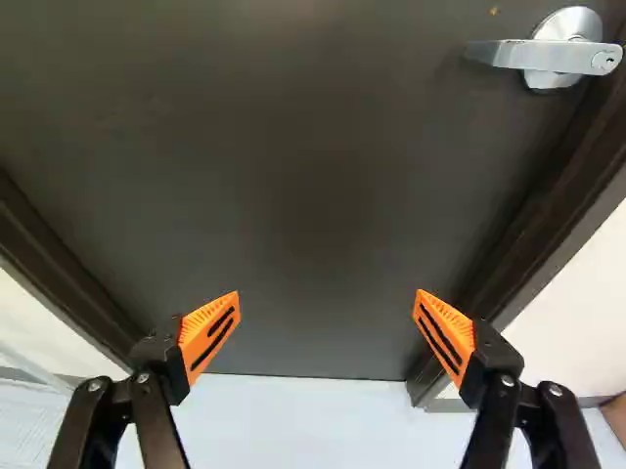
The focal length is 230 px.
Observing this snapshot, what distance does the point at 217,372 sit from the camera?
960 millimetres

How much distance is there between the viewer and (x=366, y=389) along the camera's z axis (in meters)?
0.939

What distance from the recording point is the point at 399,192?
1.276 ft

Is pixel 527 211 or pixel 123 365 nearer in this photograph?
pixel 527 211

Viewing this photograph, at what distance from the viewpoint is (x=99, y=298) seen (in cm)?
56.3

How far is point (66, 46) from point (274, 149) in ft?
0.912

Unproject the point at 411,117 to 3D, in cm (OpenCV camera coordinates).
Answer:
(12.3, -17.5, 31.6)

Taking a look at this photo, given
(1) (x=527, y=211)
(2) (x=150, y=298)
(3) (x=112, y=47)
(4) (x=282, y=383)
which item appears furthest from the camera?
(4) (x=282, y=383)

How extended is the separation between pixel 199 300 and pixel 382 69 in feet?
2.044

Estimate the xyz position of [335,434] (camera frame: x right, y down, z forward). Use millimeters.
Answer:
(52, 674, 824)

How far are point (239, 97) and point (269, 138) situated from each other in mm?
61

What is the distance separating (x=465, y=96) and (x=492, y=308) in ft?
1.363

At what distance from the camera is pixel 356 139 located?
1.105 ft

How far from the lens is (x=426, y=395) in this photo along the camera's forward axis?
785 mm

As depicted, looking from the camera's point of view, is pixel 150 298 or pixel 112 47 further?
pixel 150 298

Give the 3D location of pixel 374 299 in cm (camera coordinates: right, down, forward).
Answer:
(13.2, 13.5, 58.3)

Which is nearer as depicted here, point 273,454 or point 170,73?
point 170,73

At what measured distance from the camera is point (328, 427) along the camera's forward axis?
838 mm

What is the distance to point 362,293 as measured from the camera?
0.569m

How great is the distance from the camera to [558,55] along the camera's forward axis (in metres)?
0.211

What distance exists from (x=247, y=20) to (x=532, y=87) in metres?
0.350

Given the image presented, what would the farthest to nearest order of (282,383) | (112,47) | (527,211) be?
(282,383)
(527,211)
(112,47)

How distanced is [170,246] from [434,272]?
22.23 inches
